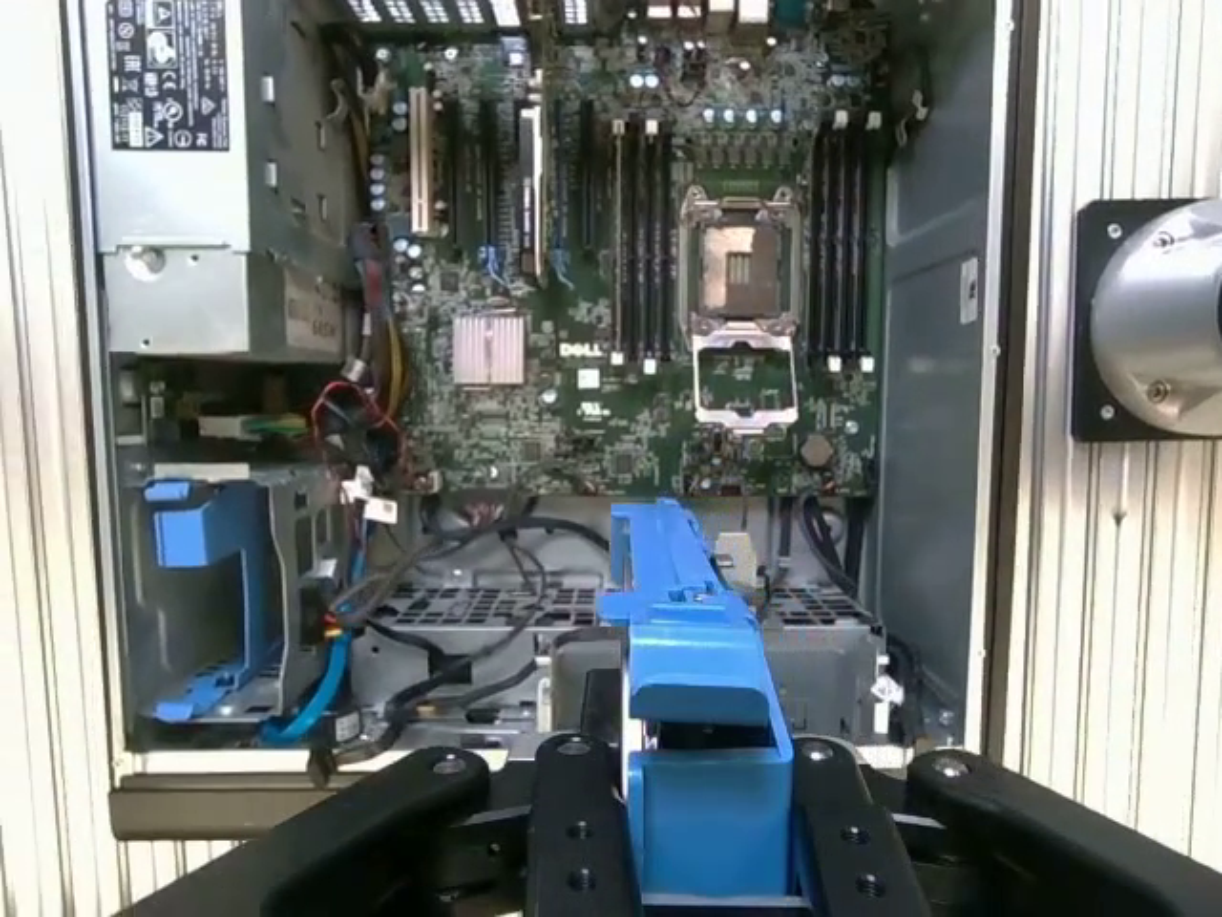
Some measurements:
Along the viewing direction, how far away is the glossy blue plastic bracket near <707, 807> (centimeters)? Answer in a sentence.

The range from the camera to the glossy blue plastic bracket near <707, 807> is 9.5 cm.

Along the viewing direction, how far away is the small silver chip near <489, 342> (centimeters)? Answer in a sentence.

The range from the camera to the small silver chip near <489, 342> is 46.7 cm.

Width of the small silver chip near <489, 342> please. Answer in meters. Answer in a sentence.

The breadth of the small silver chip near <489, 342> is about 0.044 m.

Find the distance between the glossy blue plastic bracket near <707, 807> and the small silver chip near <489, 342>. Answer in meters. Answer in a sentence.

The actual distance between the glossy blue plastic bracket near <707, 807> and the small silver chip near <489, 342> is close to 0.400 m.

